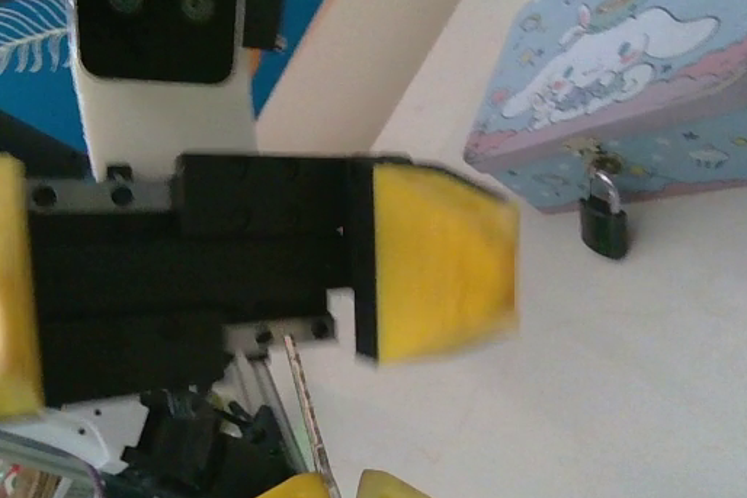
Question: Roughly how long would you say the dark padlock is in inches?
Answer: I'd guess 1.9 inches.

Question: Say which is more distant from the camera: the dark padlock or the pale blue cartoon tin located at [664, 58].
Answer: The dark padlock is the more distant one.

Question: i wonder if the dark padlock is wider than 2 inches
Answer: no

